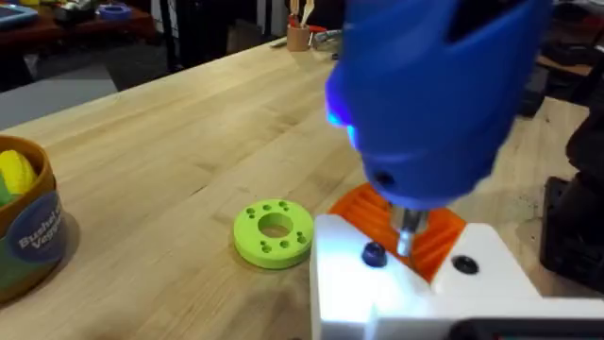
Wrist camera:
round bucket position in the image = (26, 227)
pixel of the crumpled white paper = not in this picture
